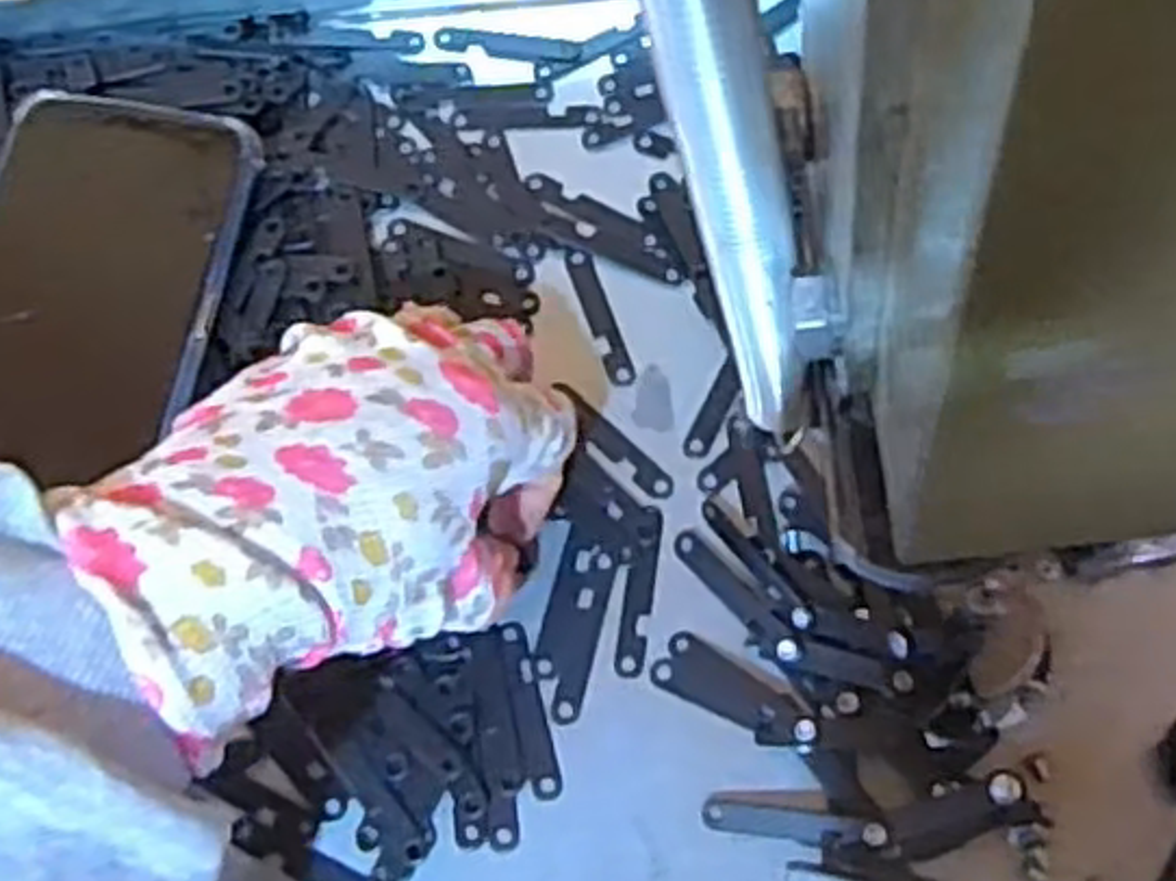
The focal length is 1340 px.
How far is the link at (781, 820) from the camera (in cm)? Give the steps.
Edge pixels: (701, 811), (882, 839)
True size ≈ 5.0 cm
Apparent size = √((882 - 701)² + (839 - 811)²) = 183 px
Distance from the camera = focal length × true size / apparent size = 1340 × 5.0 / 183 = 36.6 cm
